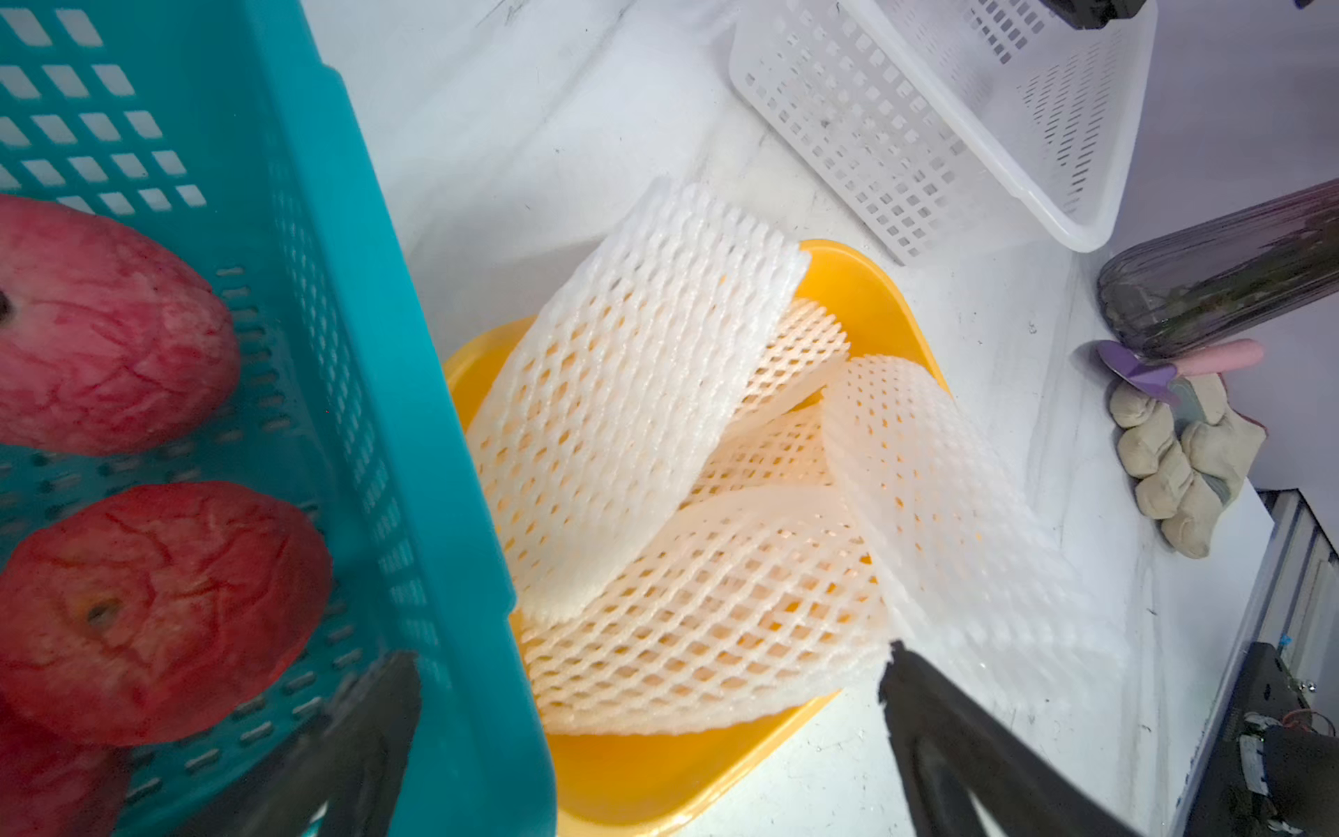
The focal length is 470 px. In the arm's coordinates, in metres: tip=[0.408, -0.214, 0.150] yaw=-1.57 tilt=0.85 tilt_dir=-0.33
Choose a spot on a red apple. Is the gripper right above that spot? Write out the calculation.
Red apple: at (118, 341)
Going straight down, the gripper lands at: (585, 639)
Gap right in the picture ~ -0.137 m
Gap up in the picture ~ 0.076 m
Picture right, in the arm's axes = (cos(yaw), sin(yaw)) = (cos(-1.57), sin(-1.57)) = (0.001, -1.000)
Picture up, in the arm's axes = (-sin(yaw), cos(yaw)) = (1.000, 0.001)
Move = gap right * picture right + gap up * picture up = -0.137 * (0.001, -1.000) + 0.076 * (1.000, 0.001) = (0.076, 0.137) m
Goal = tip + move = (0.408, -0.214) + (0.076, 0.137) = (0.484, -0.077) m
Distance to move = sqrt(0.076**2 + 0.137**2) = 0.157 m
Lined up (within 0.02 m)? 0.157 >= 0.02, so no
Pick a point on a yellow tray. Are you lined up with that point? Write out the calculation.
Yellow tray: at (634, 782)
Going straight down, the gripper lands at: (585, 639)
Gap right in the picture ~ 0.020 m
Gap up in the picture ~ -0.042 m
Picture right, in the arm's axes = (cos(yaw), sin(yaw)) = (cos(-1.57), sin(-1.57)) = (0.001, -1.000)
Picture up, in the arm's axes = (-sin(yaw), cos(yaw)) = (1.000, 0.001)
Move = gap right * picture right + gap up * picture up = 0.020 * (0.001, -1.000) + (-0.042) * (1.000, 0.001) = (-0.042, -0.020) m
Goal = tip + move = (0.408, -0.214) + (-0.042, -0.020) = (0.366, -0.234) m
Distance to move = sqrt((-0.042)**2 + (-0.020)**2) = 0.047 m
Lined up (within 0.02 m)? 0.047 >= 0.02, so no
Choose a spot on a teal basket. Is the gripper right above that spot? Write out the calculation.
Teal basket: at (178, 123)
Going straight down, the gripper lands at: (585, 639)
Gap right in the picture ~ -0.147 m
Gap up in the picture ~ 0.154 m
Picture right, in the arm's axes = (cos(yaw), sin(yaw)) = (cos(-1.57), sin(-1.57)) = (0.001, -1.000)
Picture up, in the arm's axes = (-sin(yaw), cos(yaw)) = (1.000, 0.001)
Move = gap right * picture right + gap up * picture up = -0.147 * (0.001, -1.000) + 0.154 * (1.000, 0.001) = (0.154, 0.147) m
Goal = tip + move = (0.408, -0.214) + (0.154, 0.147) = (0.562, -0.067) m
Distance to move = sqrt(0.154**2 + 0.147**2) = 0.213 m
Lined up (within 0.02 m)? 0.213 >= 0.02, so no
